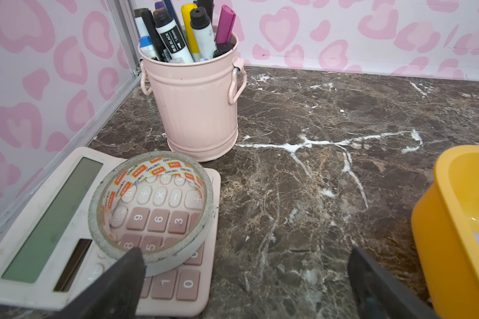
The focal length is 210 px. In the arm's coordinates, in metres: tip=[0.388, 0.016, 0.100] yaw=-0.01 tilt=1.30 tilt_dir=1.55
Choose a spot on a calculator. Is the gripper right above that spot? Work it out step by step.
Calculator: at (48, 260)
Going straight down, the gripper lands at: (243, 307)
Offset right in the image ≈ -0.139 m
Offset up in the image ≈ 0.021 m
Image right, in the arm's axes = (cos(yaw), sin(yaw)) = (cos(-0.01), sin(-0.01)) = (1.000, -0.010)
Image up, in the arm's axes = (-sin(yaw), cos(yaw)) = (0.010, 1.000)
Move = offset right × image right + offset up × image up = -0.139 × (1.000, -0.010) + 0.021 × (0.010, 1.000) = (-0.139, 0.022) m
New position = tip + move = (0.388, 0.016) + (-0.139, 0.022) = (0.249, 0.038) m
Length of the move = √((-0.139)² + 0.022²) = 0.141 m
Lined up (within 0.02 m)? 0.141 ≥ 0.02, so no
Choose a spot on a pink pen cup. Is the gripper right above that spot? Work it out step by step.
Pink pen cup: at (196, 92)
Going straight down, the gripper lands at: (243, 307)
Offset right in the image ≈ -0.044 m
Offset up in the image ≈ 0.131 m
Image right, in the arm's axes = (cos(yaw), sin(yaw)) = (cos(-0.01), sin(-0.01)) = (1.000, -0.010)
Image up, in the arm's axes = (-sin(yaw), cos(yaw)) = (0.010, 1.000)
Move = offset right × image right + offset up × image up = -0.044 × (1.000, -0.010) + 0.131 × (0.010, 1.000) = (-0.043, 0.131) m
New position = tip + move = (0.388, 0.016) + (-0.043, 0.131) = (0.345, 0.147) m
Length of the move = √((-0.043)² + 0.131²) = 0.138 m
Lined up (within 0.02 m)? 0.138 ≥ 0.02, so no
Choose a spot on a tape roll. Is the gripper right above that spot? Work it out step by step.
Tape roll: at (155, 163)
Going straight down, the gripper lands at: (243, 307)
Offset right in the image ≈ -0.082 m
Offset up in the image ≈ 0.094 m
Image right, in the arm's axes = (cos(yaw), sin(yaw)) = (cos(-0.01), sin(-0.01)) = (1.000, -0.010)
Image up, in the arm's axes = (-sin(yaw), cos(yaw)) = (0.010, 1.000)
Move = offset right × image right + offset up × image up = -0.082 × (1.000, -0.010) + 0.094 × (0.010, 1.000) = (-0.081, 0.095) m
New position = tip + move = (0.388, 0.016) + (-0.081, 0.095) = (0.307, 0.111) m
Length of the move = √((-0.081)² + 0.095²) = 0.125 m
Lined up (within 0.02 m)? 0.125 ≥ 0.02, so no
